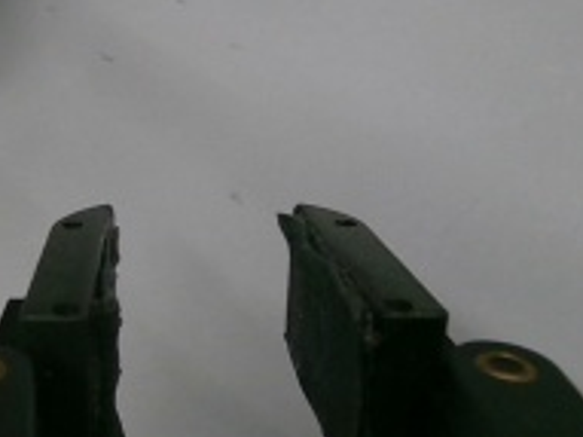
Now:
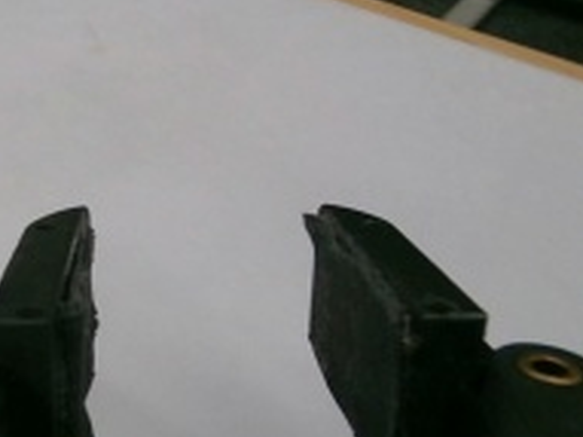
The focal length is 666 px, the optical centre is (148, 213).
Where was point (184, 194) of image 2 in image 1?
out of view
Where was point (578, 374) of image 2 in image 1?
on the gripper
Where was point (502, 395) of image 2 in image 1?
on the gripper
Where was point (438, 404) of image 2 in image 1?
on the gripper
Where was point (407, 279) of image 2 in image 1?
on the gripper
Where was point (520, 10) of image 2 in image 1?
out of view
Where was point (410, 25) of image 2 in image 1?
out of view
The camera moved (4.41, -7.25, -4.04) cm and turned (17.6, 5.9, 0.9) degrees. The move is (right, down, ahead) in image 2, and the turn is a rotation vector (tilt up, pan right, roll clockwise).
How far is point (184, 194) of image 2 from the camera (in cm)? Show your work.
Match in image 1: out of view, so can't triangulate
Estimated depth: about 30.5 cm
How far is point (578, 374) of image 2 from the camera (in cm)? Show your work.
Match in image 1: it moves with the camera, so can't triangulate
Estimated depth: about 6.5 cm
